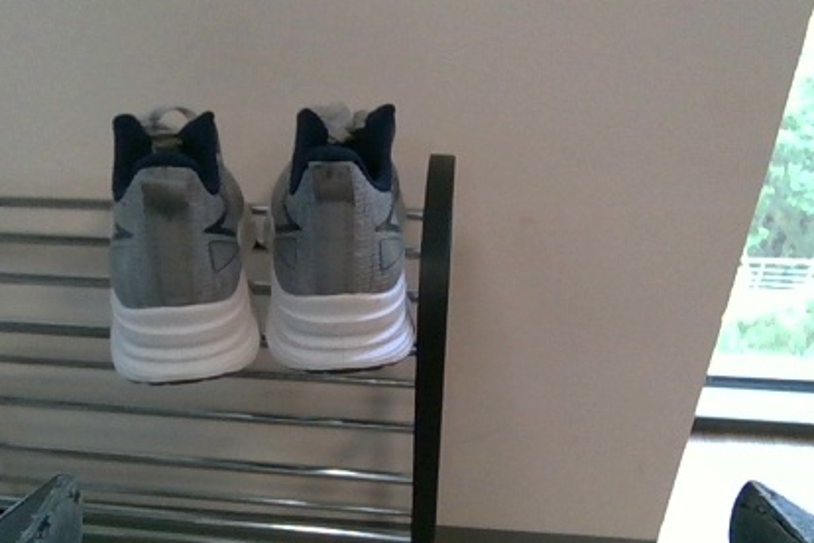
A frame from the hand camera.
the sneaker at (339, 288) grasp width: 67 millimetres.
